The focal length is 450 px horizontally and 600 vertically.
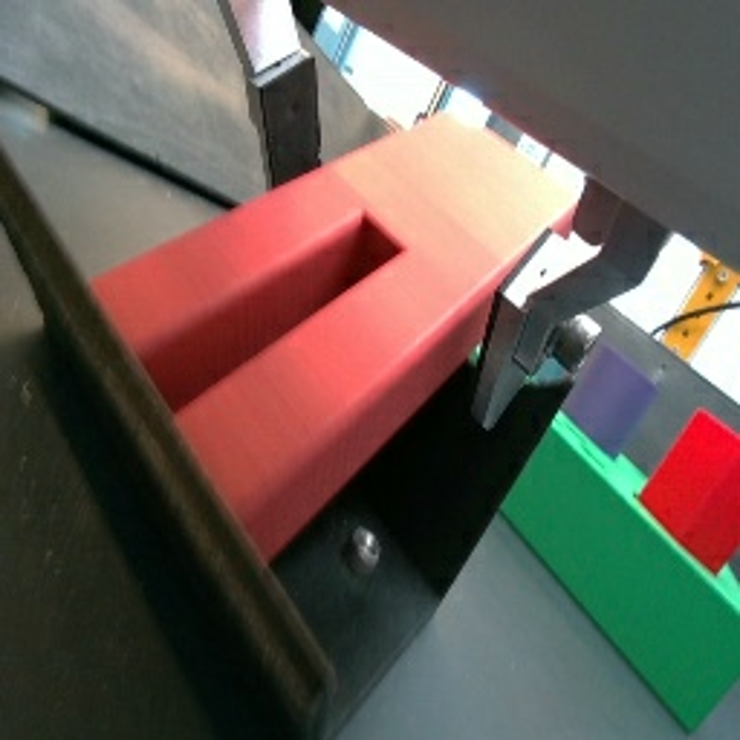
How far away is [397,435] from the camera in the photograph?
0.16 meters

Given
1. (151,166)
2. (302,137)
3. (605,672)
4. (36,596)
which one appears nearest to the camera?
(36,596)

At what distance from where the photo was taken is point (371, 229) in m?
0.14

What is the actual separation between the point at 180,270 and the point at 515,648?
0.15 m

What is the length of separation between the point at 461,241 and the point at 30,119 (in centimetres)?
24.8

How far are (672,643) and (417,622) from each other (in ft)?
0.55

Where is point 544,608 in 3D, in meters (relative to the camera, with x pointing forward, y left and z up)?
(0.213, -0.087, -0.085)

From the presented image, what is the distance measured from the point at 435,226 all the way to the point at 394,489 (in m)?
0.07

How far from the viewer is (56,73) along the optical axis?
0.26 meters

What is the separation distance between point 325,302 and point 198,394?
0.148 ft

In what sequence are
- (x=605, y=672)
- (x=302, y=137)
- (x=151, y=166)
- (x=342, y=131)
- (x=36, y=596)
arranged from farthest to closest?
(x=342, y=131) → (x=151, y=166) → (x=605, y=672) → (x=302, y=137) → (x=36, y=596)

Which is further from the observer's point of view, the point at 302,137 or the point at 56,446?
the point at 302,137

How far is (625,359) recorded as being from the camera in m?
0.33

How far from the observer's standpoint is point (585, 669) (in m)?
0.20

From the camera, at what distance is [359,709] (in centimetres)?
10.7

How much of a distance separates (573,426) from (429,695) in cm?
24.1

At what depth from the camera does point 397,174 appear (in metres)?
0.15

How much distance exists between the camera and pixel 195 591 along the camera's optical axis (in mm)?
100

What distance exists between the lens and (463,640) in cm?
15.4

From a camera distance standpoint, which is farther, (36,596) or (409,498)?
(409,498)

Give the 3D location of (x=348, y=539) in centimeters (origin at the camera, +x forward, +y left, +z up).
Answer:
(13.5, 0.4, -3.8)

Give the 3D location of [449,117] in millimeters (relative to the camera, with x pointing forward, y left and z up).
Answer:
(184, -36, 78)

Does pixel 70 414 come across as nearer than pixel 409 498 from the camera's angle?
Yes
